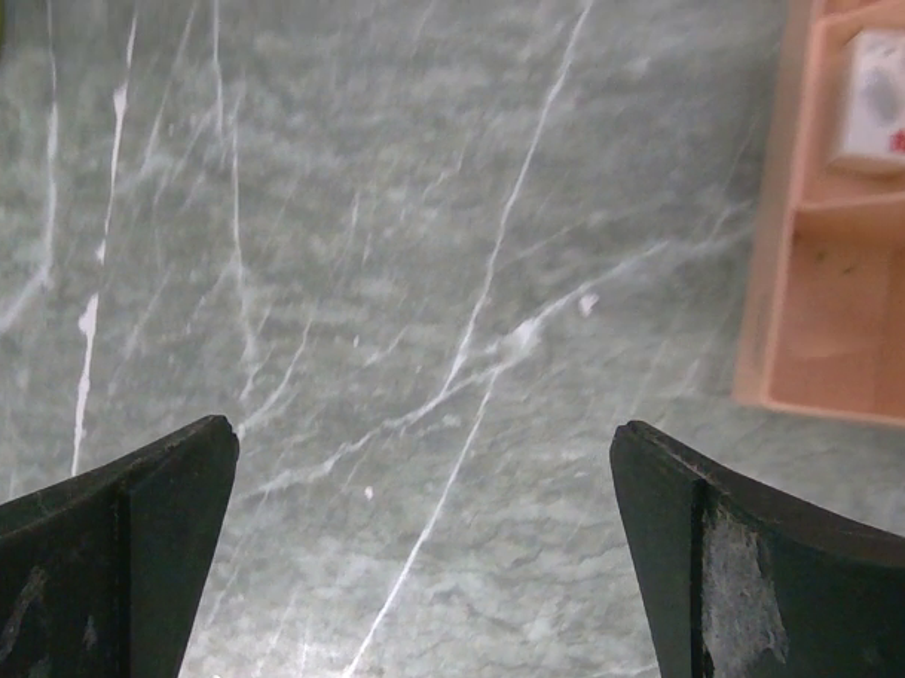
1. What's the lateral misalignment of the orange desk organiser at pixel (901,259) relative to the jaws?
20.7 centimeters right
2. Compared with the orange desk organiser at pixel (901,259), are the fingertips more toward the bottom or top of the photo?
bottom
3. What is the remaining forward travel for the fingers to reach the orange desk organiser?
13.4 centimeters
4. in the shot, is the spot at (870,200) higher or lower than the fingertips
higher
